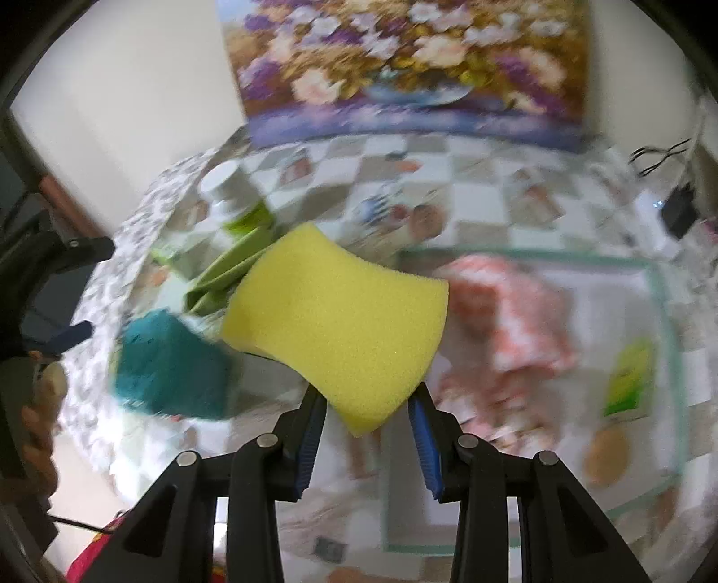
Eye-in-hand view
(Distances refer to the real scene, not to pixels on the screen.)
distance from the point at [269, 127] to the point at [326, 527]:
572 mm
distant one of the point at [269, 127], the point at [498, 297]:
The point at [269, 127]
farther of the point at [362, 369] and the point at [215, 467]:
The point at [362, 369]
the point at [477, 462] or the point at [326, 527] in front:
The point at [477, 462]
estimated depth of the point at [189, 350]:
181 mm
the point at [189, 350] → the point at [215, 467] length:
145 mm
